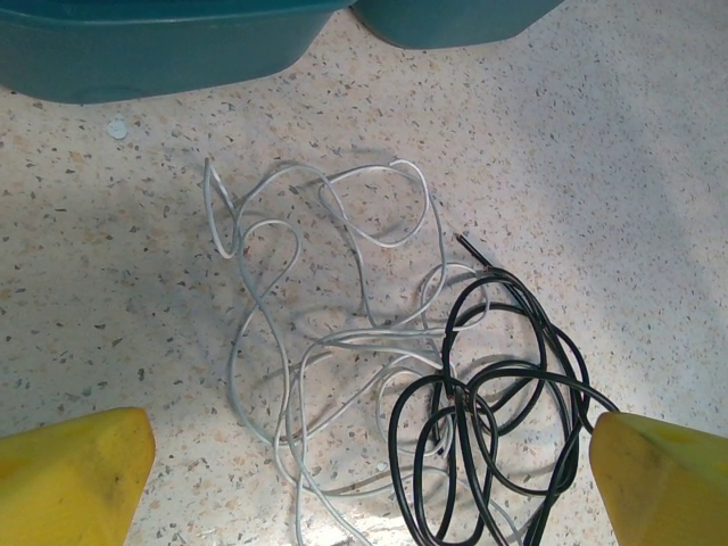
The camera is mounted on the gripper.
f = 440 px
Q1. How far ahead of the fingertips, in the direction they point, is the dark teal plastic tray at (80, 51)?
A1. 0.071m

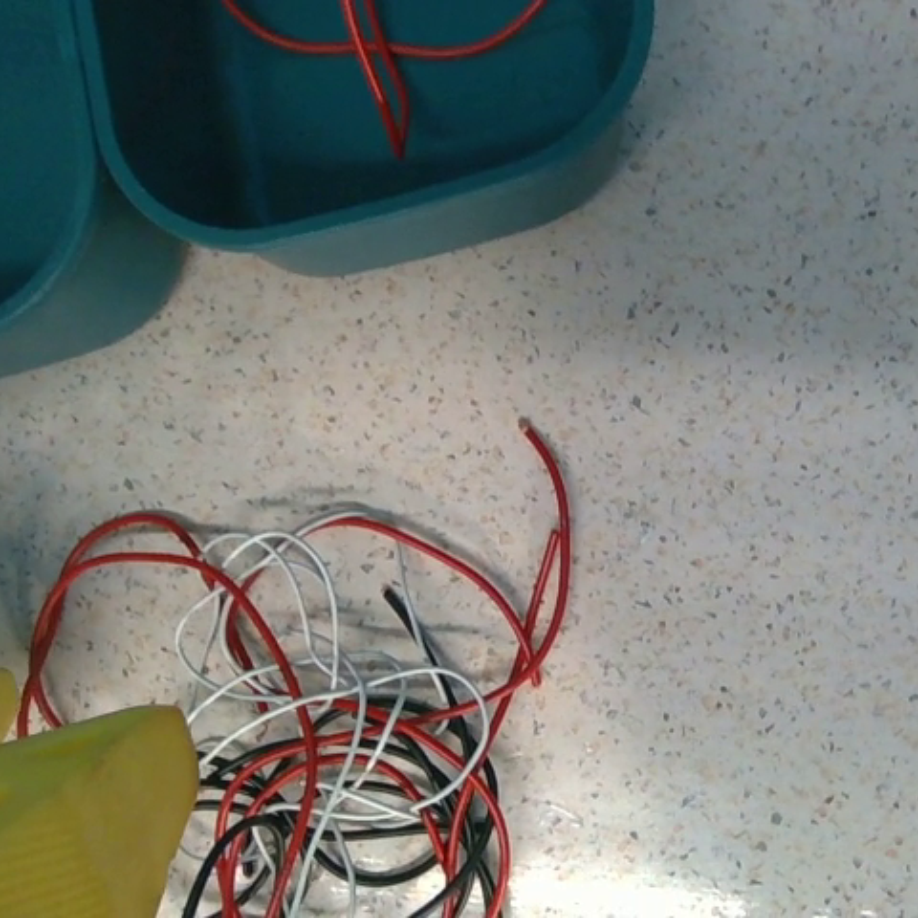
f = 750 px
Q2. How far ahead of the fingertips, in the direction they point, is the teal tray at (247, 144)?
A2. 0.231m

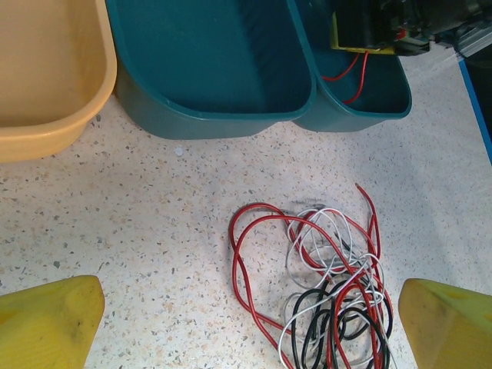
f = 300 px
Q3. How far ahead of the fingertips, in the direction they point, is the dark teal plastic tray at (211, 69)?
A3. 0.234m

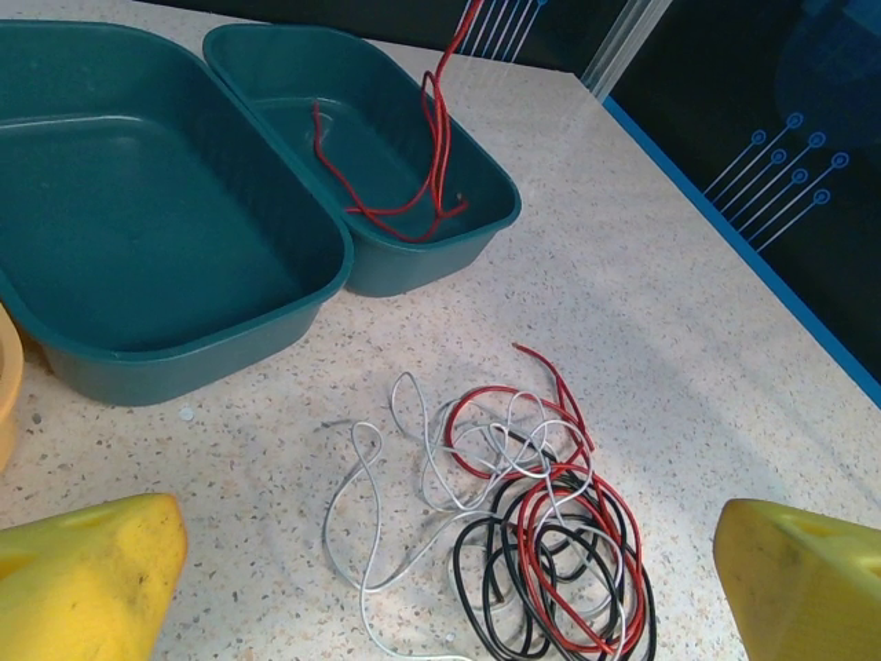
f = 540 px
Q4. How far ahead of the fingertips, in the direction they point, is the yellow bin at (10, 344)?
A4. 0.105m

